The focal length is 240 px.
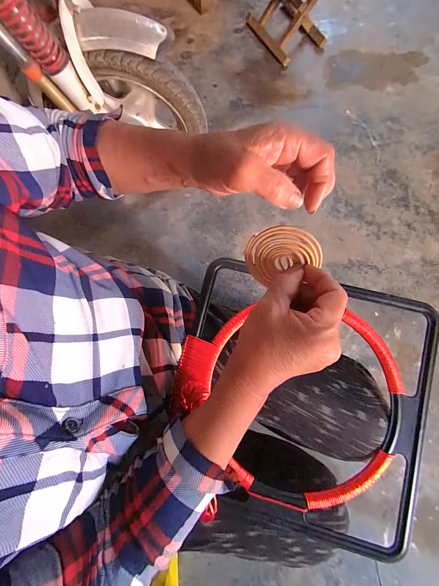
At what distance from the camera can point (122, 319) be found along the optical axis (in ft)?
0.831

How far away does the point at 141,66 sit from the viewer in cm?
48.1

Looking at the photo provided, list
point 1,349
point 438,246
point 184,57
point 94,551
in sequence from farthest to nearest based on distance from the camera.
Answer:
point 184,57 → point 438,246 → point 94,551 → point 1,349

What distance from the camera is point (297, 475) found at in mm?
371

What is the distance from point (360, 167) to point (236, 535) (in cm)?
109.2

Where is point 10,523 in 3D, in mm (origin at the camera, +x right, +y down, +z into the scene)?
(-138, 151, 163)

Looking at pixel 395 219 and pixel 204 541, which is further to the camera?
pixel 395 219

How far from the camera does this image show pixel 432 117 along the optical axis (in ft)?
3.062

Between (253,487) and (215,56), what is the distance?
1370 millimetres

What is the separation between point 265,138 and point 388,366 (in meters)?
0.327

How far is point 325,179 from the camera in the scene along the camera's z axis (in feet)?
0.689

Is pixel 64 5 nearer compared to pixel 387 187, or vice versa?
pixel 64 5

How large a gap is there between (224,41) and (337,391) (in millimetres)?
1361

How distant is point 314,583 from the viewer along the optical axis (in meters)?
0.662

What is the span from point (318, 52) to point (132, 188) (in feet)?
3.916

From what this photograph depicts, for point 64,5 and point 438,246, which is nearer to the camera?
point 64,5

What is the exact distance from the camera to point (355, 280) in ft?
2.672

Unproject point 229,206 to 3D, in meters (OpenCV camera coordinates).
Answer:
(0.035, -0.310, 0.849)

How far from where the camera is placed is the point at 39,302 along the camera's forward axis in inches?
7.73

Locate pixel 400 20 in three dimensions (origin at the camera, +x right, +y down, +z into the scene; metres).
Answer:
(0.775, -1.170, 1.009)

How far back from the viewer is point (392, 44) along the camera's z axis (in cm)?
97.9

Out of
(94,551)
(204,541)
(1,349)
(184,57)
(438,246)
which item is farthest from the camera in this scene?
(184,57)

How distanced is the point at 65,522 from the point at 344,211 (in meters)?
0.990
